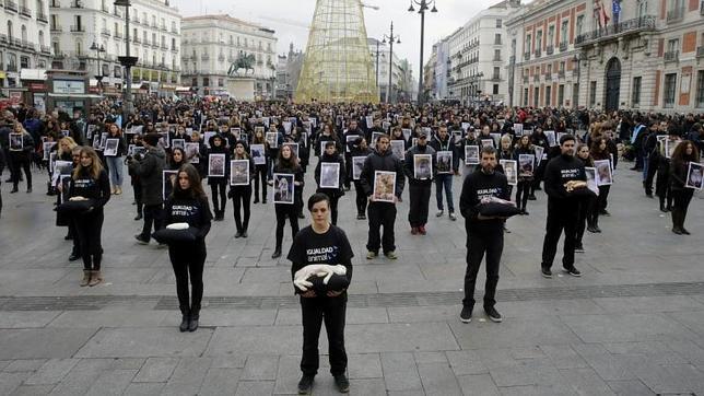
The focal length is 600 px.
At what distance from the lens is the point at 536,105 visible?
60219 millimetres

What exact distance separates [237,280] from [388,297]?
2.01m

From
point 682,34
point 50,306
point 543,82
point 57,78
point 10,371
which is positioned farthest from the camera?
point 543,82

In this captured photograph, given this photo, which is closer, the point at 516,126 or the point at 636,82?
the point at 516,126

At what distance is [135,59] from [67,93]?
9154 millimetres

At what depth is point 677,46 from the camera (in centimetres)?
3509

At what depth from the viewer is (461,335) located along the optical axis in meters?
5.81

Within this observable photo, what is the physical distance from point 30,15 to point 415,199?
172 ft

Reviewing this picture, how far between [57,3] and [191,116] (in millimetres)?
53912

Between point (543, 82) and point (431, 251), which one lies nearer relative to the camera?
point (431, 251)

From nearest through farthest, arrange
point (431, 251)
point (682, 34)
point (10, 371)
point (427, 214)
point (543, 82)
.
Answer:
point (10, 371)
point (431, 251)
point (427, 214)
point (682, 34)
point (543, 82)

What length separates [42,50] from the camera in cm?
5462

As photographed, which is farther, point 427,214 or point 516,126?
point 516,126

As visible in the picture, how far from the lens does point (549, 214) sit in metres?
7.74

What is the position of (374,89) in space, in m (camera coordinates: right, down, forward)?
(1.82, -8.83, 48.75)

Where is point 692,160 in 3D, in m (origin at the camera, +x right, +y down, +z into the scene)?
(5.82, -0.64, 10.26)

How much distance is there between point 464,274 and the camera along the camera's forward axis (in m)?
7.93

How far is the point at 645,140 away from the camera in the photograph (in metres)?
17.2

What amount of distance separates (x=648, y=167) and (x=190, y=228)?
11.9m

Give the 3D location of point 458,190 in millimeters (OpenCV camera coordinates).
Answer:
(2633, -176, 14828)

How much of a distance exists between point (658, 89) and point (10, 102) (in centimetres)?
3617

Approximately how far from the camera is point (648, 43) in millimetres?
37688

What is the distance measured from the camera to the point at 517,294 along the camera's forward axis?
23.1ft
